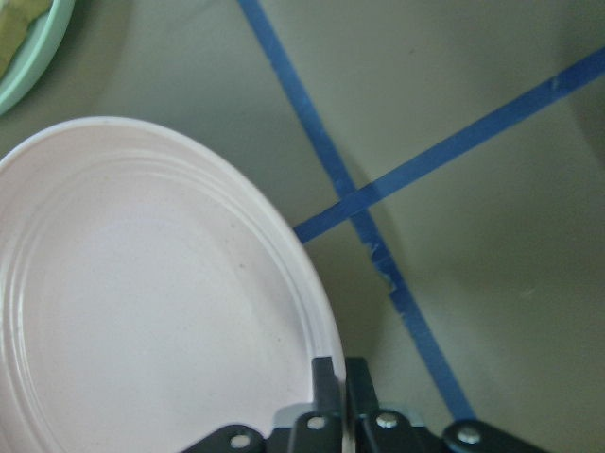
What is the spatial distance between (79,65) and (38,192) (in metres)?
0.09

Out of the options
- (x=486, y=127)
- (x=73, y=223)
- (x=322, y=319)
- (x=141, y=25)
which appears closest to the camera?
(x=322, y=319)

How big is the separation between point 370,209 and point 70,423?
19.1 centimetres

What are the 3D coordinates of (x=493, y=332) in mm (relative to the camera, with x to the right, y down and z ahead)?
(84, 48, 196)

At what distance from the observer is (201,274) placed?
0.648 feet

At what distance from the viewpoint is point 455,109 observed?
0.20 meters

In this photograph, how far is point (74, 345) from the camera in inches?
8.97

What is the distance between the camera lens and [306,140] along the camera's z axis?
21.7 cm

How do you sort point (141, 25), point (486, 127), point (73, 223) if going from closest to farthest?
point (486, 127), point (73, 223), point (141, 25)

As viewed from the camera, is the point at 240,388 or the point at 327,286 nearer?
the point at 240,388

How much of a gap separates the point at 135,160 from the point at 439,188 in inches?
5.32

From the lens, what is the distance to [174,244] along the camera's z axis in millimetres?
201

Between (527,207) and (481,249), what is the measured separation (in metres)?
0.03

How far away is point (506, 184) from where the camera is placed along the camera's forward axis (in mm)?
192

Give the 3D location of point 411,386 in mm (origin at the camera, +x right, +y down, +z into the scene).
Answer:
(50, 76, 207)

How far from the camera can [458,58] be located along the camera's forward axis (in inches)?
7.71

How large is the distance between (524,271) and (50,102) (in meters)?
0.27

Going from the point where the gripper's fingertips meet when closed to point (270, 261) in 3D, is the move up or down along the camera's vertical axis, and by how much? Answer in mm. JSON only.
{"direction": "up", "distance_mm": 44}

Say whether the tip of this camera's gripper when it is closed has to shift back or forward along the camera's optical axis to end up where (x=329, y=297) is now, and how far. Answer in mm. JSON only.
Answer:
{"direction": "forward", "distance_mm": 56}

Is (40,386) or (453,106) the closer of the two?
(453,106)

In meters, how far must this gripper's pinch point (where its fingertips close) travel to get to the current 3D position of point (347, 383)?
0.02

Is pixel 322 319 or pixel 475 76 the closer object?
pixel 322 319

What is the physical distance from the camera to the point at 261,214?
6.60 inches

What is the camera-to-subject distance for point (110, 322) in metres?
0.22

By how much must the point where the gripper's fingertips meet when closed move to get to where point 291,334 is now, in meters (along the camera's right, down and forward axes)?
(-0.018, -0.014, 0.020)

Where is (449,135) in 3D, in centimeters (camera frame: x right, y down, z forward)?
(6.5, -4.1, 19.8)

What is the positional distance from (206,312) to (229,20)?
0.488ft
